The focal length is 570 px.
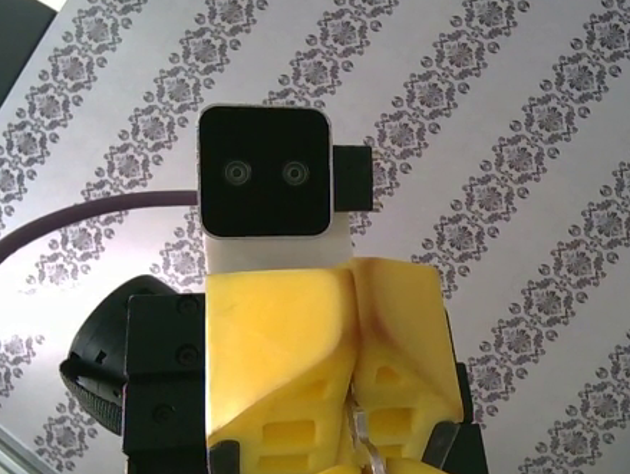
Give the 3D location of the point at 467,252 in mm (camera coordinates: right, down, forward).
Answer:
(190, 19, 694)

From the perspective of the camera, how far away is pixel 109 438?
2.560 ft

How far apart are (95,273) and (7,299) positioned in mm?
138

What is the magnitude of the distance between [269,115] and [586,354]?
620 millimetres

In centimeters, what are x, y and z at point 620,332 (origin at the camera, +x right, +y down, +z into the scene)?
(37.4, 11.6, 65.5)

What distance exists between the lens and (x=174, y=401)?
0.160 metres

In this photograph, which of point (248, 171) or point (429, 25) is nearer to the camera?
point (248, 171)

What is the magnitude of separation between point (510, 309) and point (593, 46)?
33.4 cm

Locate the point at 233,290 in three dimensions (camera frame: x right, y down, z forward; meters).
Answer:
(-0.015, 0.010, 0.109)

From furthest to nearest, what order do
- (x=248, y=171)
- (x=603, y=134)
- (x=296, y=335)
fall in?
(x=603, y=134) > (x=248, y=171) > (x=296, y=335)

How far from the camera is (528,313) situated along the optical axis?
67.7 cm

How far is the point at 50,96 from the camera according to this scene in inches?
31.45

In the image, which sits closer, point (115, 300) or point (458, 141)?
point (115, 300)

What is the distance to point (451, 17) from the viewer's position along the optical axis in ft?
2.311

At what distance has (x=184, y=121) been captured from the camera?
30.06 inches

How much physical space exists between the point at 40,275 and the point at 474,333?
1.938ft

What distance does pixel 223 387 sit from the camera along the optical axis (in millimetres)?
102

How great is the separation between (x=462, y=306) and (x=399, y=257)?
10.0 centimetres

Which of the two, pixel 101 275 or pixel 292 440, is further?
pixel 101 275

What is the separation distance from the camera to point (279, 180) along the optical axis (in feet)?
0.603

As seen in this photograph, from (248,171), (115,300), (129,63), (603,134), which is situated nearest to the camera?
(248,171)

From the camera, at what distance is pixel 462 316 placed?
693mm

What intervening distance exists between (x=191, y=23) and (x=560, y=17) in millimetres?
463
